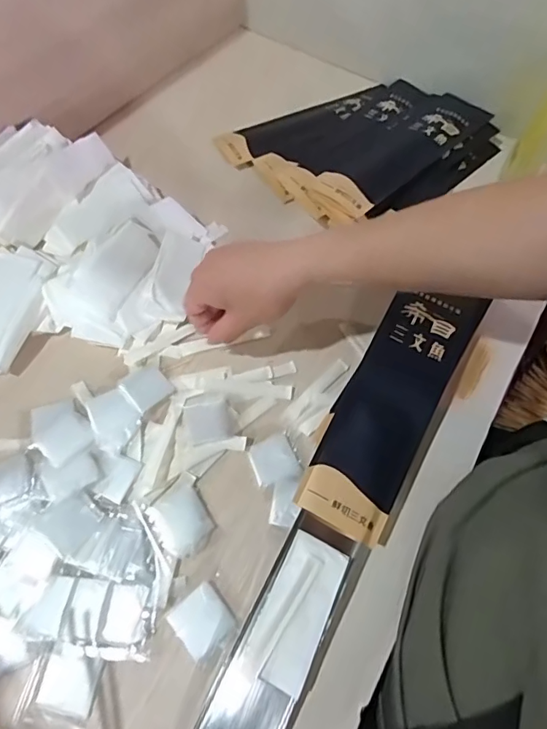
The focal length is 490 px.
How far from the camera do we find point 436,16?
562 mm

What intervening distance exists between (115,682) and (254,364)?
274 mm

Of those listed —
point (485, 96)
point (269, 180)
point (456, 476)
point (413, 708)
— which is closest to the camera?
point (413, 708)

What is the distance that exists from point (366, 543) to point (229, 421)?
0.506 feet

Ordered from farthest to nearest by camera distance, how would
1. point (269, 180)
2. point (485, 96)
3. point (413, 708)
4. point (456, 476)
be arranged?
point (485, 96) → point (269, 180) → point (456, 476) → point (413, 708)

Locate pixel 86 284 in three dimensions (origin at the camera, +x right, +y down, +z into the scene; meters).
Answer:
(-0.176, -0.077, 0.446)

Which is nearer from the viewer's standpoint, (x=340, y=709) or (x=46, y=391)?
(x=340, y=709)

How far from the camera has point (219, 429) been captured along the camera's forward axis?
44.6 cm

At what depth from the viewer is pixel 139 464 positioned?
430mm

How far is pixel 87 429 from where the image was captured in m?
0.436

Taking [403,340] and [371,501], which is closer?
[371,501]

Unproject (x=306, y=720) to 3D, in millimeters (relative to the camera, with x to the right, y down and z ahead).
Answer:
(22, 249, 366)

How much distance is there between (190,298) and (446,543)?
28.1 centimetres

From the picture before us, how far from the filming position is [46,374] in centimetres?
46.5

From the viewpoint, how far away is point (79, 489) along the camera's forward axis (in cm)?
41.2

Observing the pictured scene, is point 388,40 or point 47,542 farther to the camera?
point 388,40

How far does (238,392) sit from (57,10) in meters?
0.491

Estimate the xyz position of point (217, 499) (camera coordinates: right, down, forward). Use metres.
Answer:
(-0.049, 0.114, 0.424)

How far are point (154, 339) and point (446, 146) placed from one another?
0.418 m

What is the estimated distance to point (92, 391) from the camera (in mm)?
459

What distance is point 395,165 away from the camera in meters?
0.583

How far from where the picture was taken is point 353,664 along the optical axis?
0.385 metres

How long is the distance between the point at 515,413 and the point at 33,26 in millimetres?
956
